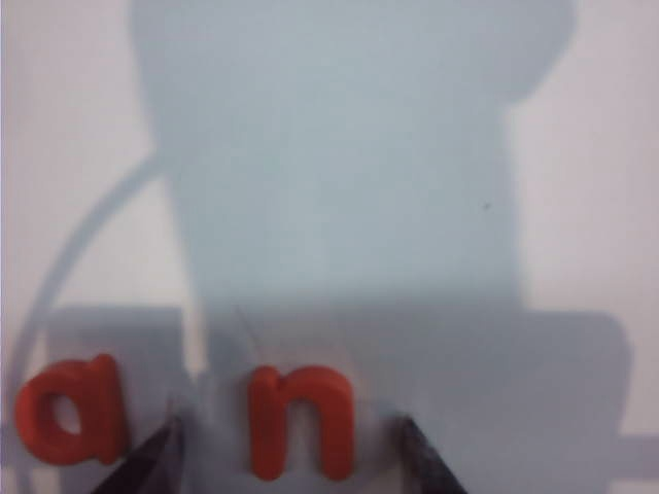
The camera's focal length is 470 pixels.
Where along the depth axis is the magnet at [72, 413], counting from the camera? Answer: 9.9 centimeters
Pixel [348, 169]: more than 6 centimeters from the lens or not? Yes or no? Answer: Yes
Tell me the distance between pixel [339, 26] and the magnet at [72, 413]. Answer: 9.5 centimeters
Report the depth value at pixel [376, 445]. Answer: 10.1 centimeters
